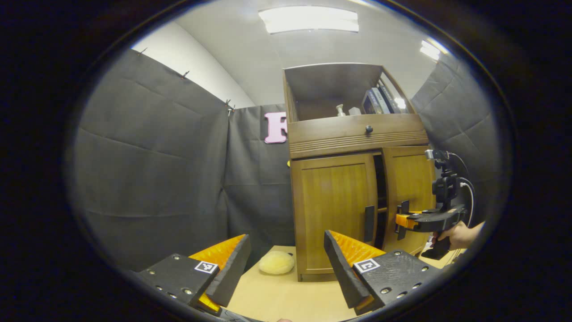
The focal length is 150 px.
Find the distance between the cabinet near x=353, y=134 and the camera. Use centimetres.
43 cm
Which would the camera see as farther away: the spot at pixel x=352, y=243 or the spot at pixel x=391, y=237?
the spot at pixel x=391, y=237
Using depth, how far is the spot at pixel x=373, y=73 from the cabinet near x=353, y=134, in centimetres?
57 cm
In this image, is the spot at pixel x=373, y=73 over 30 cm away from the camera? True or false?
true
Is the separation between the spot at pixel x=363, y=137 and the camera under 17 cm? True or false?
false
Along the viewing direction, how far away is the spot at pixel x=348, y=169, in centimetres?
41 cm
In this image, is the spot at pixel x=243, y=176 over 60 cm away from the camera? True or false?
true
